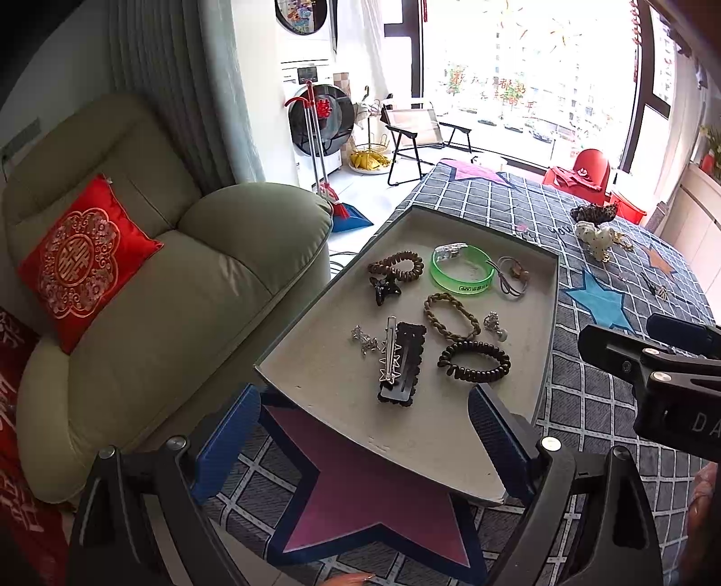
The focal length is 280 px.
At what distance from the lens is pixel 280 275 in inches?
20.05

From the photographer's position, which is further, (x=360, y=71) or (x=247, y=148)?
(x=360, y=71)

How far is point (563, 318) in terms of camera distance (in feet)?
0.860

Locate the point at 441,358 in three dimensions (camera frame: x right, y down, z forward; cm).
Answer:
(6.8, 4.3, 23.1)

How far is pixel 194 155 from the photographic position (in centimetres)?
72.0

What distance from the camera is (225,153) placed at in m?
0.705

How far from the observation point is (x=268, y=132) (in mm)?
865

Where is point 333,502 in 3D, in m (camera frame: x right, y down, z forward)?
(-0.022, 0.140, 0.165)

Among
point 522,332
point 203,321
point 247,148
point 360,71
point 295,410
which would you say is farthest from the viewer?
point 360,71

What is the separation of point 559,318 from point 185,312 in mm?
571

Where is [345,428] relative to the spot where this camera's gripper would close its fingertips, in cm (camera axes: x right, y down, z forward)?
(-1.4, 5.9, 7.4)

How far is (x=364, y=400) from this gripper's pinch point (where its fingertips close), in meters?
0.098

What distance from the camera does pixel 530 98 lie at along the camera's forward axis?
1323 mm

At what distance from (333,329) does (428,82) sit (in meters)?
2.280

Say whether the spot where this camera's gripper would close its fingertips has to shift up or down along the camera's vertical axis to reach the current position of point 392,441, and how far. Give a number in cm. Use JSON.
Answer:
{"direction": "down", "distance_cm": 6.7}

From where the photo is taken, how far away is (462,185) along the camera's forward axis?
492 millimetres

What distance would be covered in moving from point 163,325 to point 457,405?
0.493 m

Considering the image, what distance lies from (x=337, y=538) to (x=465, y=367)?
0.177 m

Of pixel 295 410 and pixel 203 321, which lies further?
pixel 203 321

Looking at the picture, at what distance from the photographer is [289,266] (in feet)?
1.693

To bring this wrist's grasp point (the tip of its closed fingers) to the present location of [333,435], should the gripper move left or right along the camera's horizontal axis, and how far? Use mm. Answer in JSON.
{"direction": "left", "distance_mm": 23}

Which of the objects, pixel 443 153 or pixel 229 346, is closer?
pixel 229 346

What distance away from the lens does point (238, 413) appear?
0.090 meters

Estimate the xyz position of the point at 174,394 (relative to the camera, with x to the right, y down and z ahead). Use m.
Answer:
(-0.350, 0.159, 0.412)

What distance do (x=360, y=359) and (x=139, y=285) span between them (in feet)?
1.866

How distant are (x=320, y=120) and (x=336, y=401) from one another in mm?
1815

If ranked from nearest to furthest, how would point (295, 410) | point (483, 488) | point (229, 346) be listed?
point (483, 488)
point (295, 410)
point (229, 346)
